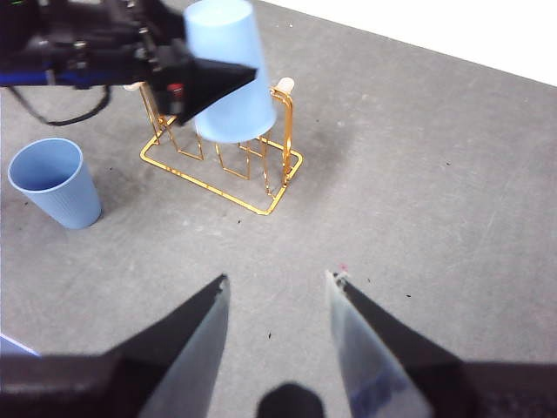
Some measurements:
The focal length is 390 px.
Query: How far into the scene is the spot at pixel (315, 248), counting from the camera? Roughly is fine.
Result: 21 inches
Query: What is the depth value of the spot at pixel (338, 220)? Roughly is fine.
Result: 22 inches
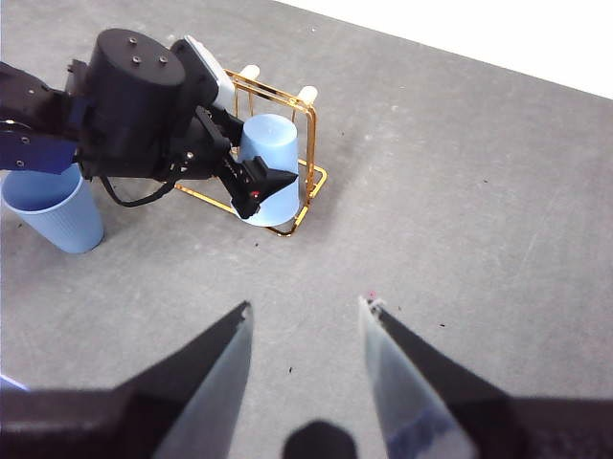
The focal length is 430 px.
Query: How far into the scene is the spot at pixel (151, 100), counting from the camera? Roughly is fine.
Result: 12 inches
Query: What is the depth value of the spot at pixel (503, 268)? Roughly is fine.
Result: 22 inches
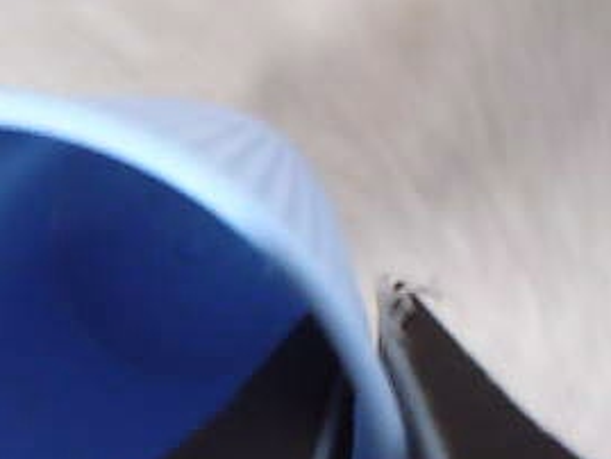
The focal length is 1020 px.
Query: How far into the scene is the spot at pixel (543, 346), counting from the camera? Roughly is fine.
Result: 10 inches
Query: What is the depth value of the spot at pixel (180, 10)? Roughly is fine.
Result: 10 inches
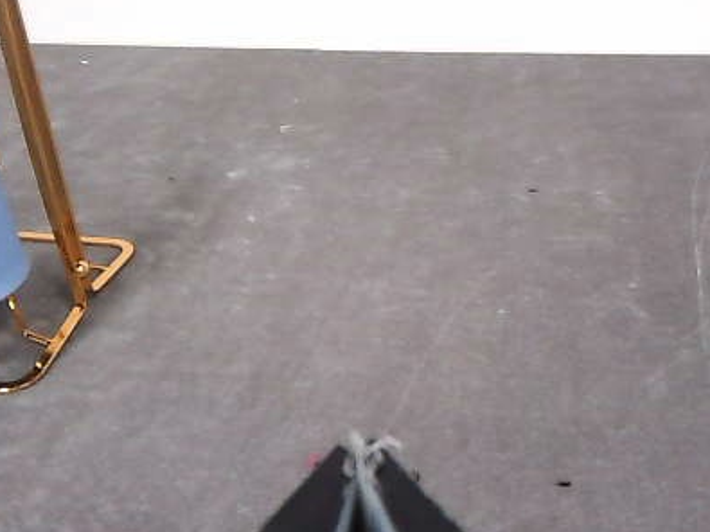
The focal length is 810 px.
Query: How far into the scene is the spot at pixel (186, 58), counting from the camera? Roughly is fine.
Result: 29 inches
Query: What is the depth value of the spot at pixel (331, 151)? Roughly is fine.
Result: 21 inches
